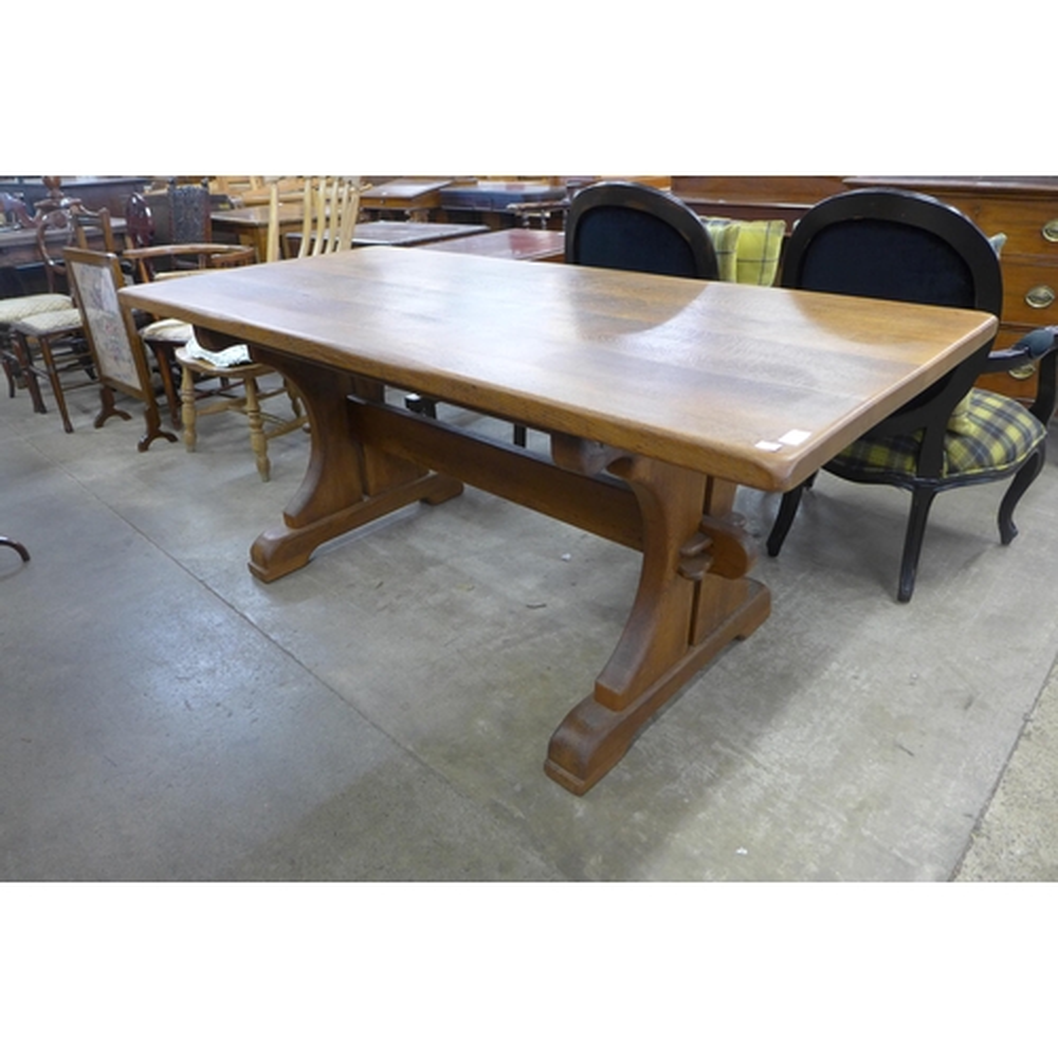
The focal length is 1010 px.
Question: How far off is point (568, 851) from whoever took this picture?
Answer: Roughly 202.5cm

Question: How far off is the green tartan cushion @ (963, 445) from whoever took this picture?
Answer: Roughly 254.0cm

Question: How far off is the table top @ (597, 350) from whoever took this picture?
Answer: Roughly 189.6cm

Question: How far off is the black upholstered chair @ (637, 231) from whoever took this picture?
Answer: Roughly 279.1cm

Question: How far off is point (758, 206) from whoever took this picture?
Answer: Roughly 412.9cm

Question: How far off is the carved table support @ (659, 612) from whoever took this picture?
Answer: Roughly 222.1cm

